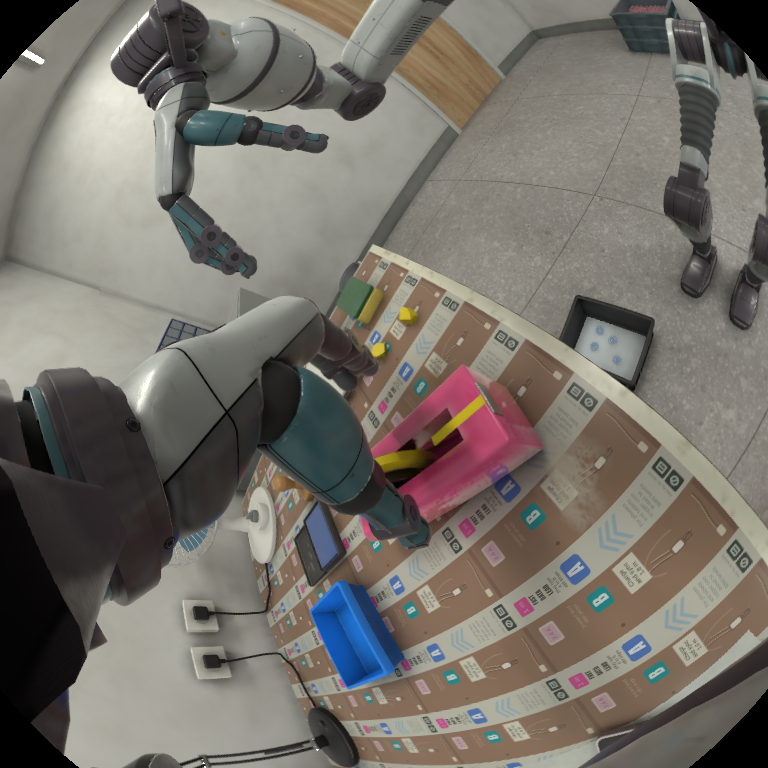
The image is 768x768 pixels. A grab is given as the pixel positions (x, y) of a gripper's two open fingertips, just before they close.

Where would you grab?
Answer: [[395, 324], [426, 308]]

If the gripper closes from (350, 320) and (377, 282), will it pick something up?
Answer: Yes

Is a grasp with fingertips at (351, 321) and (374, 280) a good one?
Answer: Yes

